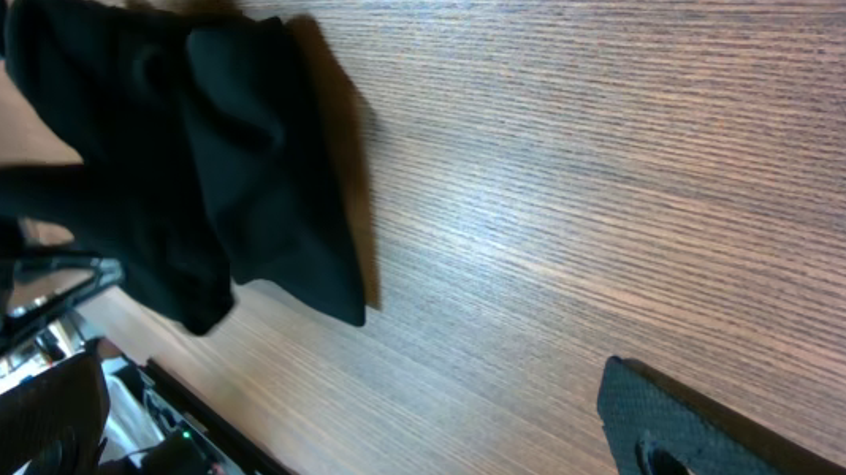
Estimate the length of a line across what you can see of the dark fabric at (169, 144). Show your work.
Physical span ≈ 15.1 cm
Endpoints: (149, 306), (186, 17)
Apparent span = √((186 - 149)² + (306 - 17)²) = 291 px
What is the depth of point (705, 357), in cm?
16.6
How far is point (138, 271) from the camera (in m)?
0.26
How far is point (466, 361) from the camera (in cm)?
24.8
